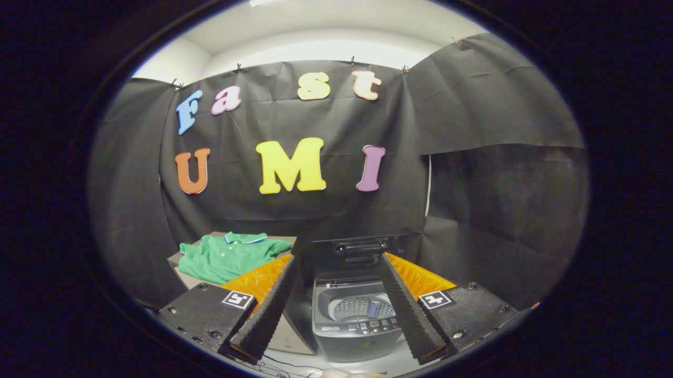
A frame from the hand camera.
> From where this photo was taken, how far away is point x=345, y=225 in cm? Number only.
99.0
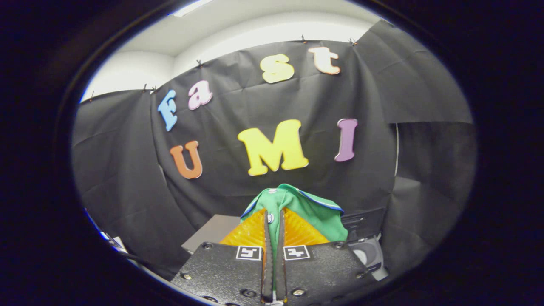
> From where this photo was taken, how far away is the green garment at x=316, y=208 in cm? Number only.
13.6
